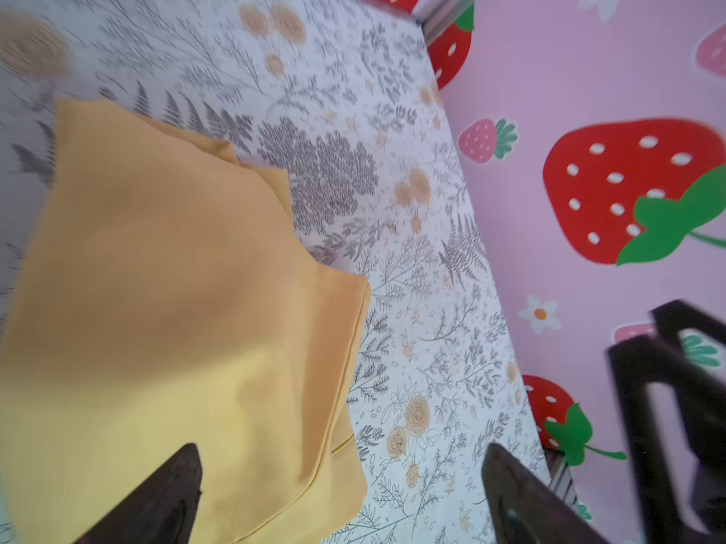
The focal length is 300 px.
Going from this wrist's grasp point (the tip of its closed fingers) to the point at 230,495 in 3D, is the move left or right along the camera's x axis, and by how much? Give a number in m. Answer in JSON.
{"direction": "left", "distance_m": 0.067}

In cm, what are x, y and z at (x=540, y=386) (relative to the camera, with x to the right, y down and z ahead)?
(29.8, 18.3, 52.9)

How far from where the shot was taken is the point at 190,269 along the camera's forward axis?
14.6cm

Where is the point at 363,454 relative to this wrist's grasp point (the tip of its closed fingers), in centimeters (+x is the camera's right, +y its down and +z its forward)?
(0.5, 9.6, 16.9)

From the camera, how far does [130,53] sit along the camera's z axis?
0.651 ft

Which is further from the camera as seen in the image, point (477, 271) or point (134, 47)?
point (477, 271)

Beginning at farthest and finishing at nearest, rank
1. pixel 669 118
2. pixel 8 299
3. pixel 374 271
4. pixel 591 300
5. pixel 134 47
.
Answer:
pixel 591 300, pixel 669 118, pixel 374 271, pixel 134 47, pixel 8 299

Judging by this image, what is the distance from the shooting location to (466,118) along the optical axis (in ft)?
1.60

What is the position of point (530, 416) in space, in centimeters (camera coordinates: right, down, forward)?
(24.5, 20.0, 45.7)

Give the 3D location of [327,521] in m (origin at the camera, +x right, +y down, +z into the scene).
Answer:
(-0.025, 0.163, 0.206)

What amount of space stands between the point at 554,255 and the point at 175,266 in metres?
0.49

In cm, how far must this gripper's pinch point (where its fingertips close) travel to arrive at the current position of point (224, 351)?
7.8

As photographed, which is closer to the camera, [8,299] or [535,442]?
[8,299]

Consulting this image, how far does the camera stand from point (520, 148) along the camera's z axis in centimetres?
45.2

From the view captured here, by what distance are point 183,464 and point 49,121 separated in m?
0.20

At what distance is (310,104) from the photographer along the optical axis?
28.8cm

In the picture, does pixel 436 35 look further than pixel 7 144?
Yes

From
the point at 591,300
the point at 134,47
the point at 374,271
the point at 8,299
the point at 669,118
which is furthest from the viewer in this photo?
the point at 591,300

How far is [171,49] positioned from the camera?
0.22 metres

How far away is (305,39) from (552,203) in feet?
1.22

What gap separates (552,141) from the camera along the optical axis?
423mm

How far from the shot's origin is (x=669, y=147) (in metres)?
0.35

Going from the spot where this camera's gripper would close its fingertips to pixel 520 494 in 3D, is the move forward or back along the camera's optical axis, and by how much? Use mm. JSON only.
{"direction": "back", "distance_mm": 19}

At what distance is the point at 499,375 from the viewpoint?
42.3cm

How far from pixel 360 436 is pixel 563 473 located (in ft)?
1.39

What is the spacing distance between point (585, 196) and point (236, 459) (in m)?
0.48

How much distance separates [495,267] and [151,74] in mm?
501
